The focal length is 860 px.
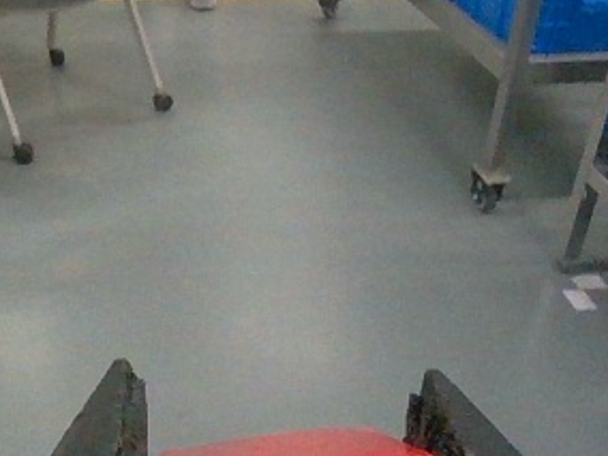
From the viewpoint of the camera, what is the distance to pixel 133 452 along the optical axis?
0.084m

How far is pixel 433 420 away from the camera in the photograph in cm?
9.3

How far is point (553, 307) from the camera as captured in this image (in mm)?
1869

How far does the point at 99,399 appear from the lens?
3.48 inches
